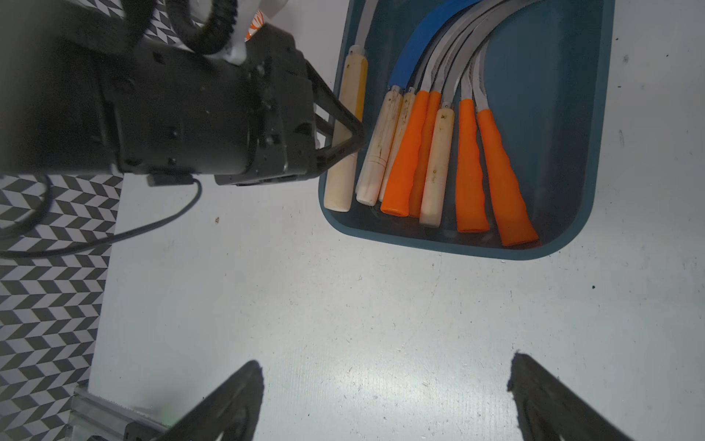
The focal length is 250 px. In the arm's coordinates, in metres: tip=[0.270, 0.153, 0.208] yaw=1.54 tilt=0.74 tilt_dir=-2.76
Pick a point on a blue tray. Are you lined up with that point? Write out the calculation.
Blue tray: pixel (547, 66)
Where the gripper would land if lowered vertically: (427, 310)
Offset right in the image ≈ 0.136 m
Offset up in the image ≈ 0.237 m
Image right, in the arm's axes = (cos(yaw), sin(yaw)) = (cos(1.54), sin(1.54)) = (0.031, 1.000)
Image up, in the arm's axes = (-sin(yaw), cos(yaw)) = (-1.000, 0.031)
Move = offset right × image right + offset up × image up = 0.136 × (0.031, 1.000) + 0.237 × (-1.000, 0.031) = (-0.233, 0.143) m
Goal = tip + move = (0.270, 0.153) + (-0.233, 0.143) = (0.037, 0.296) m
Distance to move = √((-0.233)² + 0.143²) = 0.273 m
Lined up (within 0.02 m)? 0.273 ≥ 0.02, so no
